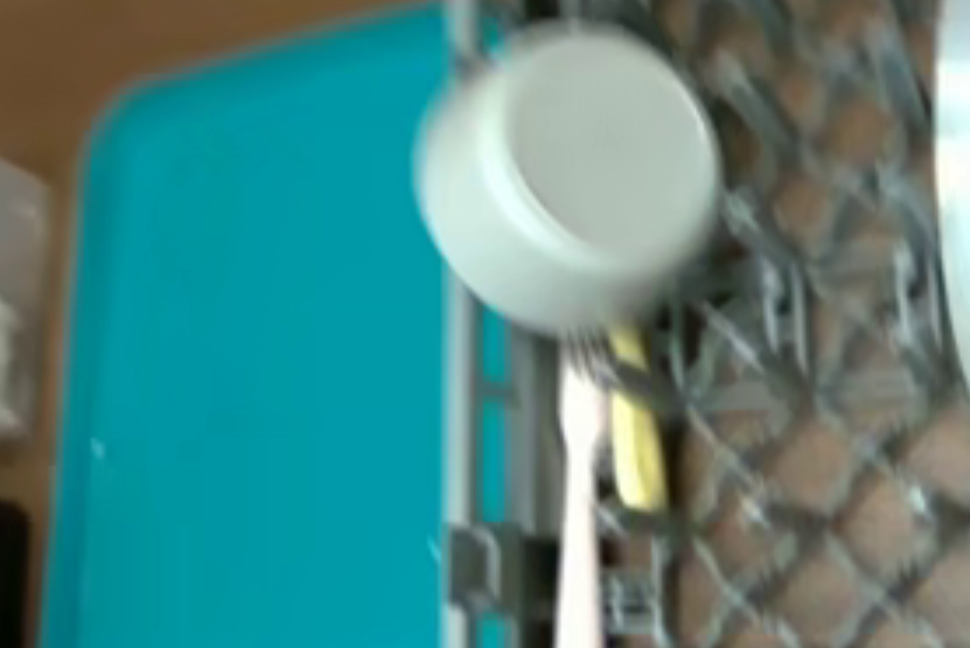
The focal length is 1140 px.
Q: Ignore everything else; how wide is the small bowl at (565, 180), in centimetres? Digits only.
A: 11.3
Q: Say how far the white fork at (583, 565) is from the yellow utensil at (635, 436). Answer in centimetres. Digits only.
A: 5.7
